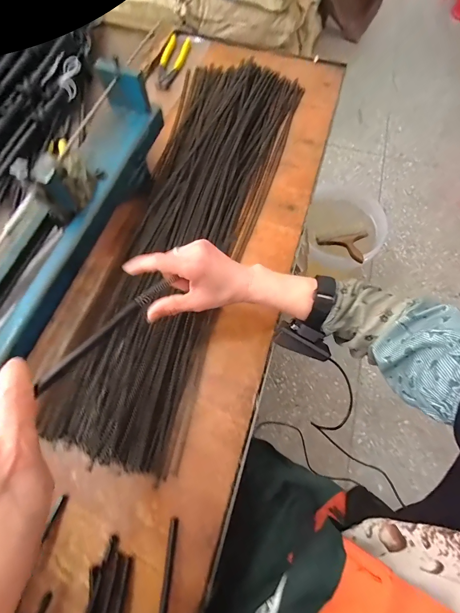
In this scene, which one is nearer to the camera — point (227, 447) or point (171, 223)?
point (227, 447)

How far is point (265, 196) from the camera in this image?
1.689ft

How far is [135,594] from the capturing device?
12.29 inches

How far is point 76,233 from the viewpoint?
39.8cm

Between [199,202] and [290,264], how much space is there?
18.5 cm

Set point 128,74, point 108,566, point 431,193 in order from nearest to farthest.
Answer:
point 108,566
point 128,74
point 431,193

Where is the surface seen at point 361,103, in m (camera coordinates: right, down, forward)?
(0.810, -1.252, 1.780)

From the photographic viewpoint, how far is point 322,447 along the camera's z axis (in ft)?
3.232

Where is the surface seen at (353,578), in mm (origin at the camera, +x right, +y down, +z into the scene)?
(88, 194, 206)

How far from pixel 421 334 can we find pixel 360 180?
1.436 metres

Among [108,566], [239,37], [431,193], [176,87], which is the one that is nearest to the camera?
[108,566]

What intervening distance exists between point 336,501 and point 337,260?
0.652 m

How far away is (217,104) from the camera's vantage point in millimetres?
563

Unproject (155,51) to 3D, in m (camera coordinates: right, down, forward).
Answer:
(-0.164, -0.556, 0.629)

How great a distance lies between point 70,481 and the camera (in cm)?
34.6

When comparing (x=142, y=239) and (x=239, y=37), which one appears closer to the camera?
(x=142, y=239)

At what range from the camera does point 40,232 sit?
0.409 m

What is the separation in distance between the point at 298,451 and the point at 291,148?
0.898 meters

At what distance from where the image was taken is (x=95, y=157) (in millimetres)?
430

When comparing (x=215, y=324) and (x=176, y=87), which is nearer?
(x=215, y=324)

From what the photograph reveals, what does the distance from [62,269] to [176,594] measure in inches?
15.79

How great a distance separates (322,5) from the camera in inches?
64.70

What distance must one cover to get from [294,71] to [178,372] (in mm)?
648
